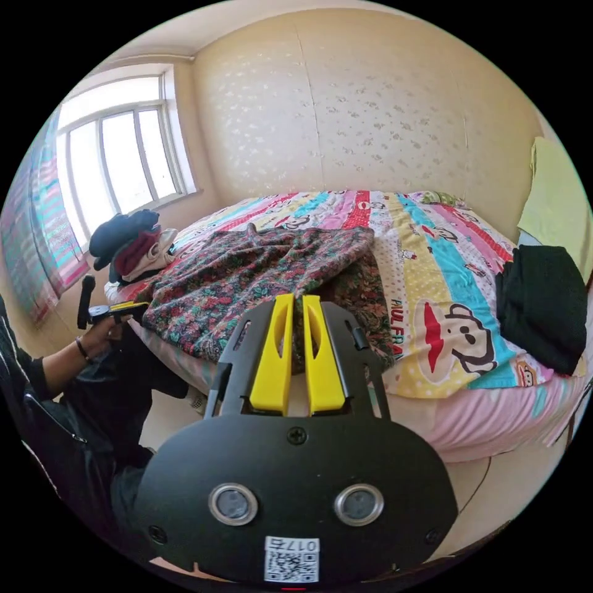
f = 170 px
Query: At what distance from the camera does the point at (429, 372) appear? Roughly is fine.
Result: Roughly 20cm.
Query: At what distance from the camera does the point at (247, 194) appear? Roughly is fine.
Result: Roughly 182cm.
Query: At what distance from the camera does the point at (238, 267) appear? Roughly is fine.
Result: Roughly 50cm.
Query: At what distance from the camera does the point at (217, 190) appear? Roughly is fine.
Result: Roughly 188cm.
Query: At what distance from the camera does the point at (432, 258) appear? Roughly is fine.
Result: Roughly 46cm.
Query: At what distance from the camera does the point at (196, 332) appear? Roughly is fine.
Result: Roughly 31cm.
